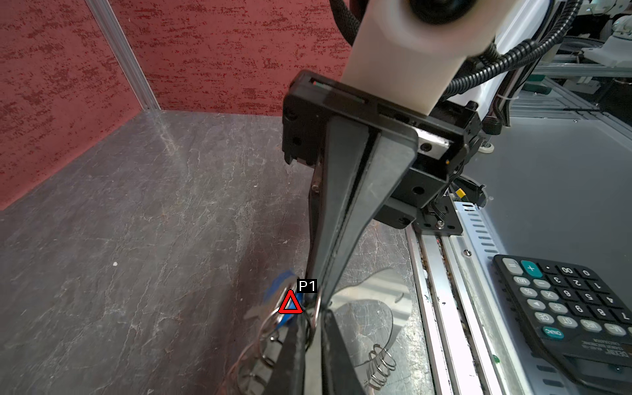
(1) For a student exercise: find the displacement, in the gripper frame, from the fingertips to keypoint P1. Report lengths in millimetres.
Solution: left by 10 mm, then up by 6 mm, then forward by 5 mm
